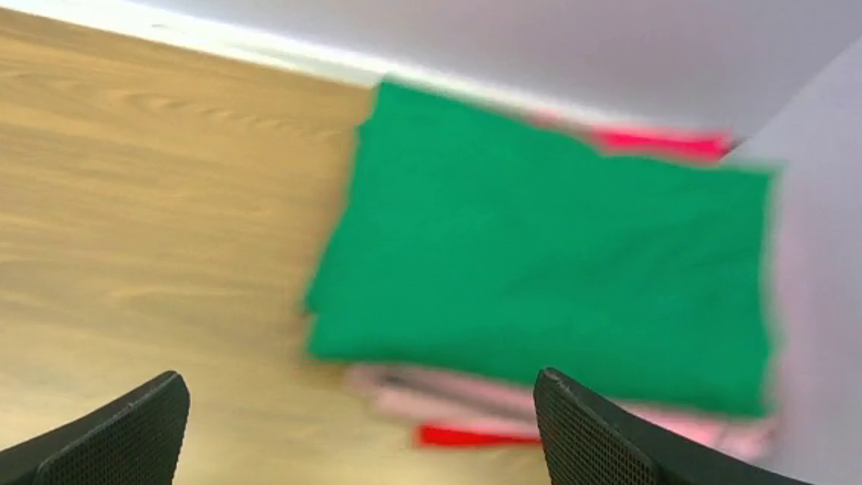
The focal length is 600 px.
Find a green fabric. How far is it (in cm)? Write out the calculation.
Position in the image: (497, 249)
Edge pixels: (342, 218), (760, 276)
Size in pixels = sqrt((760 - 342)**2 + (276 - 218)**2) = 422 px
True size ~ 25.2 cm
Distance = focal length * true size / size in pixels = 600 * 25.2 / 422 = 35.8 cm
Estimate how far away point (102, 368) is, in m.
0.42
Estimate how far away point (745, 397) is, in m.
0.32
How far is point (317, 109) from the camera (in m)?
0.51
